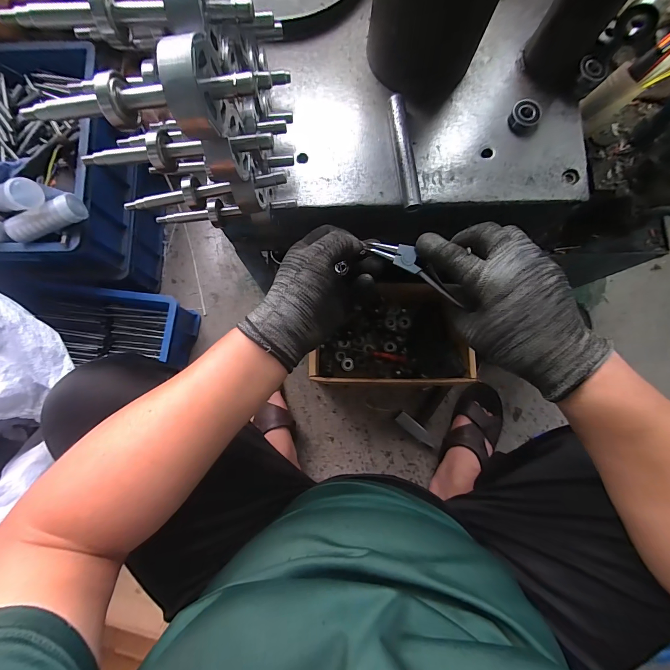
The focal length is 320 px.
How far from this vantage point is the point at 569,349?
262 mm

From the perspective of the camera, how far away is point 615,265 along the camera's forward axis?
697 millimetres

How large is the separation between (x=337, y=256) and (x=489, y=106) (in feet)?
1.004

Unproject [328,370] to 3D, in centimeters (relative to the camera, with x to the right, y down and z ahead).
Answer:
(-1.7, 8.5, 76.0)

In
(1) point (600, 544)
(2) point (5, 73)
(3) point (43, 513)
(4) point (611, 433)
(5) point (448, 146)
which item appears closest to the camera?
(3) point (43, 513)

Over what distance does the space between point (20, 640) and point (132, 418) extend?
137mm

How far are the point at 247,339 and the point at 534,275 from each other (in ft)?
0.797

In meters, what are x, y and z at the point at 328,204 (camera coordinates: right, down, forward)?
(-0.009, -0.157, 0.393)

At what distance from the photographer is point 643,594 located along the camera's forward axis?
12.32 inches

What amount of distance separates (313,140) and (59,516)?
0.450 m

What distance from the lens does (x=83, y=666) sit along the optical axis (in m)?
0.183

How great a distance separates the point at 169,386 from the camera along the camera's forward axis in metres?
0.283

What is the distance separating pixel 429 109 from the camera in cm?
41.3

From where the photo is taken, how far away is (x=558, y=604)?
0.347 m

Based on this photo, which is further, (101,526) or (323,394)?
(323,394)

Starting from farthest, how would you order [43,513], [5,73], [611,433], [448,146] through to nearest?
[5,73] → [448,146] → [611,433] → [43,513]

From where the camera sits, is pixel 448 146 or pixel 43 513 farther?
pixel 448 146

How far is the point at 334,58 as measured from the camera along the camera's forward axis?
420 millimetres

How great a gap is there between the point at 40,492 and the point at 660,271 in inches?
50.03

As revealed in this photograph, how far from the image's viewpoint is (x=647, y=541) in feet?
0.896

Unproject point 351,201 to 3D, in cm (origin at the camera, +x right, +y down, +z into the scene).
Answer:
(1.8, -15.9, 39.2)

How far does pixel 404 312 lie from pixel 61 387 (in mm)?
630
